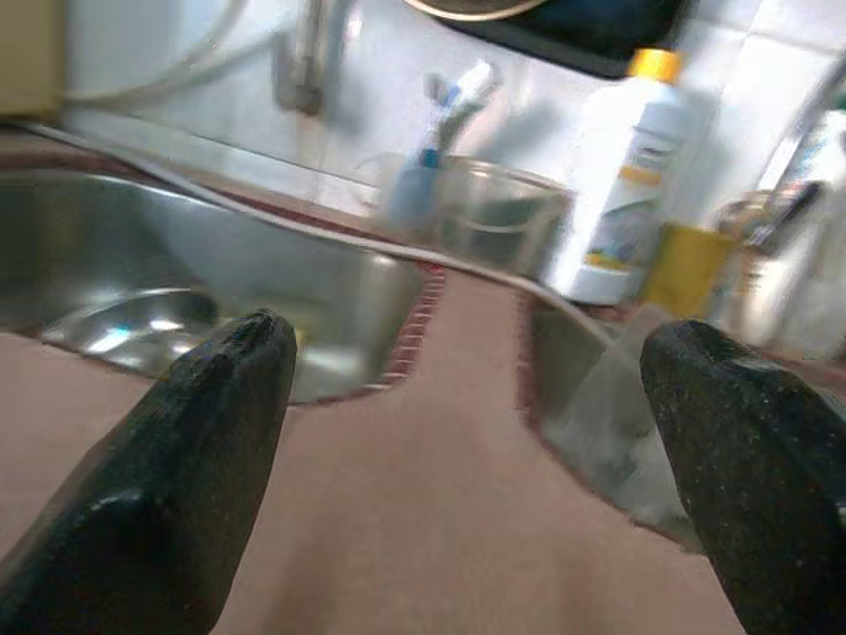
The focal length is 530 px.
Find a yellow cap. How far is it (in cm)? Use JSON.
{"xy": [658, 65], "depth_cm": 45.2}
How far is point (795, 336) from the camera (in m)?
0.519
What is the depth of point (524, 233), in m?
0.481
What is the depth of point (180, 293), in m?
0.403
